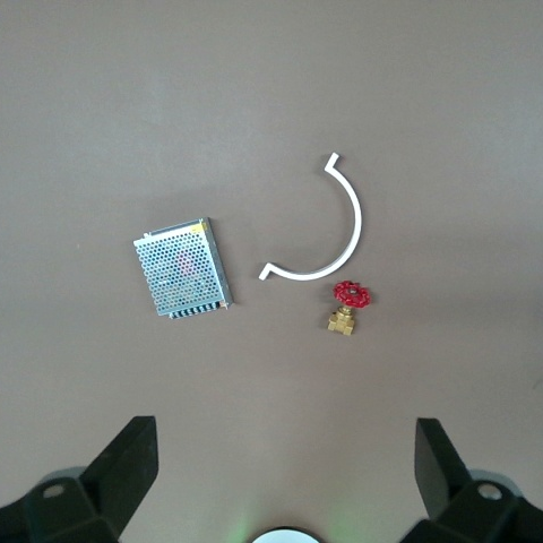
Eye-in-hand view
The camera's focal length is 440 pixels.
the white curved clip at (270, 268) side-to-side offset from the jaws (metres)	0.049 left
the small red-handled valve at (351, 294) offset from the jaw tips along pointing direction (metres)	0.435
the white curved clip at (270, 268) camera distance (metres)	0.605
Image-frame vertical shift to point the gripper at the white curved clip at (270, 268)	up
the small red-handled valve at (351, 294) side relative to gripper (left/right)	right
